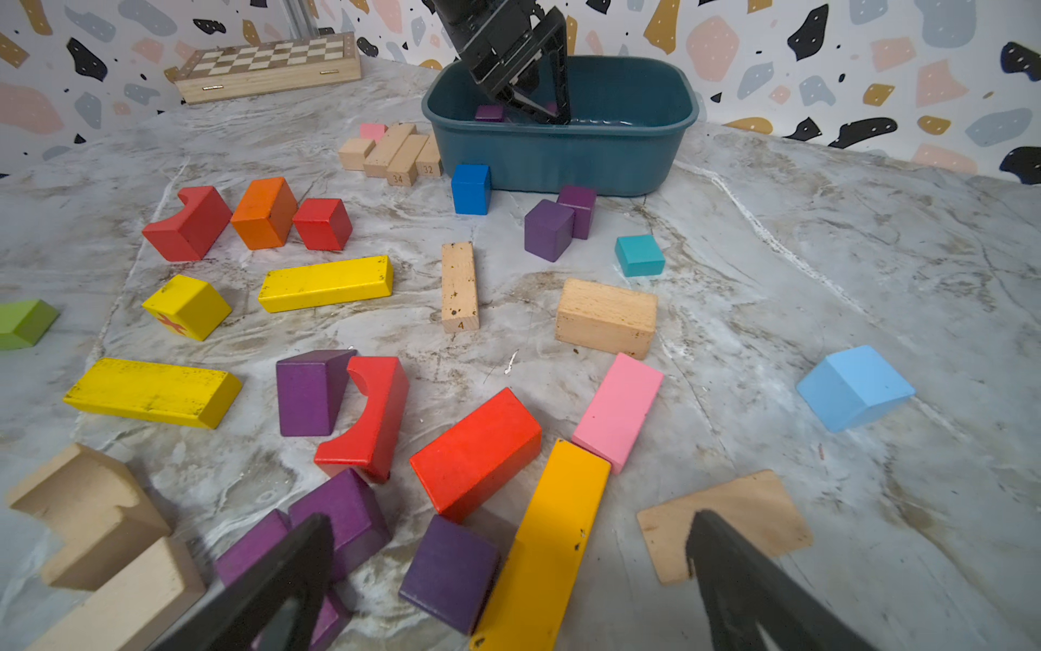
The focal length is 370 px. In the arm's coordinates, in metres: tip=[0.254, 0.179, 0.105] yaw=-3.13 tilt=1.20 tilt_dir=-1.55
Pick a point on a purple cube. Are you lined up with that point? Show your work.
Purple cube: pixel (446, 586)
Going straight down, the gripper lands at: (522, 586)
Gap right in the picture ≈ -0.029 m
Gap up in the picture ≈ -0.002 m
Picture right, in the arm's axes = (cos(yaw), sin(yaw)) = (cos(-3.13), sin(-3.13)) = (-1.000, -0.012)
Picture up, in the arm's axes = (-sin(yaw), cos(yaw)) = (0.012, -1.000)
Move = gap right · picture right + gap up · picture up = -0.029 · (-1.000, -0.012) + (-0.002) · (0.012, -1.000) = (0.029, 0.002) m
Goal = tip + move = (0.254, 0.179) + (0.029, 0.002) = (0.283, 0.181) m
Distance to move = √(0.029² + 0.002²) = 0.029 m
Lined up (within 0.02 m)? 0.029 ≥ 0.02, so no
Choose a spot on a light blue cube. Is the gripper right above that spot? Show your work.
Light blue cube: pixel (854, 387)
Going straight down, the gripper lands at: (522, 586)
Gap right in the picture ≈ 0.171 m
Gap up in the picture ≈ 0.076 m
Picture right, in the arm's axes = (cos(yaw), sin(yaw)) = (cos(-3.13), sin(-3.13)) = (-1.000, -0.012)
Picture up, in the arm's axes = (-sin(yaw), cos(yaw)) = (0.012, -1.000)
Move = gap right · picture right + gap up · picture up = 0.171 · (-1.000, -0.012) + 0.076 · (0.012, -1.000) = (-0.170, -0.078) m
Goal = tip + move = (0.254, 0.179) + (-0.170, -0.078) = (0.084, 0.101) m
Distance to move = √((-0.170)² + (-0.078)²) = 0.187 m
Lined up (within 0.02 m)? 0.187 ≥ 0.02, so no
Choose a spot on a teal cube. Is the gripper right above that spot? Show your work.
Teal cube: pixel (637, 251)
Going straight down, the gripper lands at: (522, 586)
Gap right in the picture ≈ 0.090 m
Gap up in the picture ≈ 0.198 m
Picture right, in the arm's axes = (cos(yaw), sin(yaw)) = (cos(-3.13), sin(-3.13)) = (-1.000, -0.012)
Picture up, in the arm's axes = (-sin(yaw), cos(yaw)) = (0.012, -1.000)
Move = gap right · picture right + gap up · picture up = 0.090 · (-1.000, -0.012) + 0.198 · (0.012, -1.000) = (-0.088, -0.199) m
Goal = tip + move = (0.254, 0.179) + (-0.088, -0.199) = (0.166, -0.020) m
Distance to move = √((-0.088)² + (-0.199)²) = 0.218 m
Lined up (within 0.02 m)? 0.218 ≥ 0.02, so no
